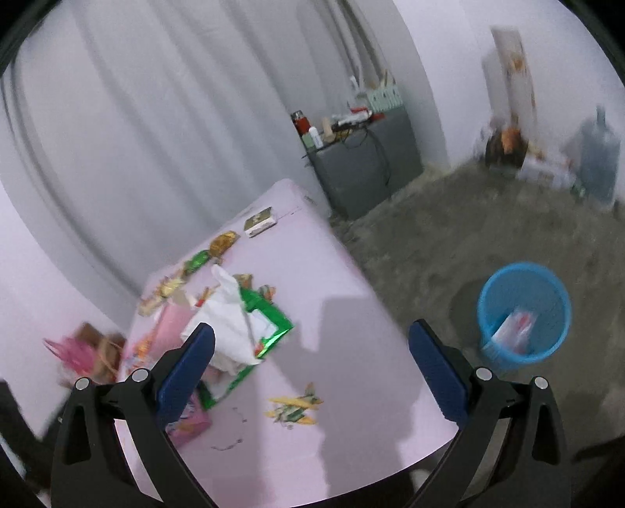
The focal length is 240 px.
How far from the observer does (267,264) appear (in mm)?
433

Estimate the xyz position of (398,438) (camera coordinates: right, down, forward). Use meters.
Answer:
(0.077, 0.156, 0.154)

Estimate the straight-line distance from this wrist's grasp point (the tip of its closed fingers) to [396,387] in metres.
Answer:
0.13

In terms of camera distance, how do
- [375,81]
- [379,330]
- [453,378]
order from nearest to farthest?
[453,378] < [379,330] < [375,81]

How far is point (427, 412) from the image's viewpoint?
6.48 inches

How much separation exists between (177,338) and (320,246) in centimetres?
26.5

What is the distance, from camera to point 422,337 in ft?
0.30

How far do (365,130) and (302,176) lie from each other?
0.39m

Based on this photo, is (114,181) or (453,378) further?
(114,181)

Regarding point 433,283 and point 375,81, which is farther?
point 375,81

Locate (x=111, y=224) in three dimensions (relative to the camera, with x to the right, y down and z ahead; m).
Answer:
(-1.044, -0.179, 0.934)

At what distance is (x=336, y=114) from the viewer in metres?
1.16

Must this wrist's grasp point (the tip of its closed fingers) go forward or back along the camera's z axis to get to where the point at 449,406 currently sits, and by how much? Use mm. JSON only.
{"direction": "back", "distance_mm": 67}

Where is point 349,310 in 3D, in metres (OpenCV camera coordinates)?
(0.048, 0.064, 0.287)

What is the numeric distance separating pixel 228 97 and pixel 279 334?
1033 mm

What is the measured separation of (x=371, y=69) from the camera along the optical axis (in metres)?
1.03

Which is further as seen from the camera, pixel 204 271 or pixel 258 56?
pixel 258 56

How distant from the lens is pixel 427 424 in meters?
0.15

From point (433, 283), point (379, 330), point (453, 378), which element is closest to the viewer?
point (453, 378)

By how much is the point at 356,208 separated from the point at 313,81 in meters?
0.74

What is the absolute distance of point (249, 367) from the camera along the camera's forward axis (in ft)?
0.94

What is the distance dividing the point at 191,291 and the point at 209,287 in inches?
2.67

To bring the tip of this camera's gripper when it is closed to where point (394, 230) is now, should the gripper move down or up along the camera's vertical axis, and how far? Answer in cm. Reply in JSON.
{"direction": "up", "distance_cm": 16.4}

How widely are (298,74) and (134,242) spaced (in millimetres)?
1233

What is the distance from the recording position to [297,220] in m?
0.50

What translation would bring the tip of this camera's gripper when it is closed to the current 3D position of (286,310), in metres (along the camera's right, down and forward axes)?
(-0.033, 0.036, 0.203)

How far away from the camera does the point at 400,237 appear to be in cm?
99.2
